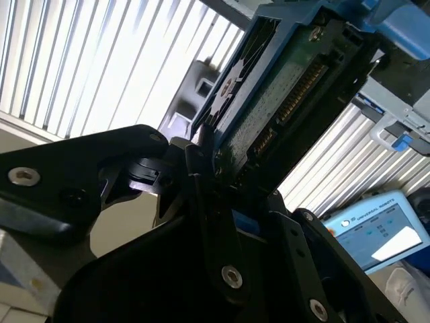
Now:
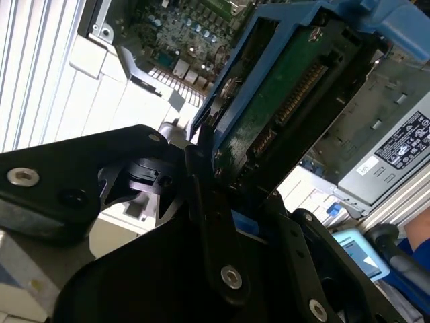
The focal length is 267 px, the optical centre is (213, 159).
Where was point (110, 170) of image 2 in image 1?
on the gripper
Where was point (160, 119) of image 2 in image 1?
[191, 57]
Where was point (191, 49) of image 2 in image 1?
out of view
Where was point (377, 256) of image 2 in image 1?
[419, 224]
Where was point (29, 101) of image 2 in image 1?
[44, 35]
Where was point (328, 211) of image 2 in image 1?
[394, 146]
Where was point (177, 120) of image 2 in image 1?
[210, 58]
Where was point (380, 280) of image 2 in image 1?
[405, 263]
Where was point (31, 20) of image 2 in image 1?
out of view
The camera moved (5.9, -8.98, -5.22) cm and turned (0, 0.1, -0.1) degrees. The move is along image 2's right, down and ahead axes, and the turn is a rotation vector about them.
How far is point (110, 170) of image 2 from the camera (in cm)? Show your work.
In image 1: it moves with the camera, so can't triangulate
Depth by eye ≈ 9.3 cm
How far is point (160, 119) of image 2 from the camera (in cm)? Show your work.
In image 1: (191, 57)
Lens distortion: small
Corrected for the turn = (191, 57) rotated by (0, -0.1, 0.1) degrees = (191, 57)
Parallax in y = 57 − 119 = -62 px
Pixels from centre = 57 − 159 = -102 px
Depth = (focal length × move down − pixels from centre × move ahead) / parallax = (267 × (-8.98) − (-102) × (-5.22)) / (-62) = (-2397.66 − 532.44) / (-62) = -2930.1 / (-62) = 47.3 cm
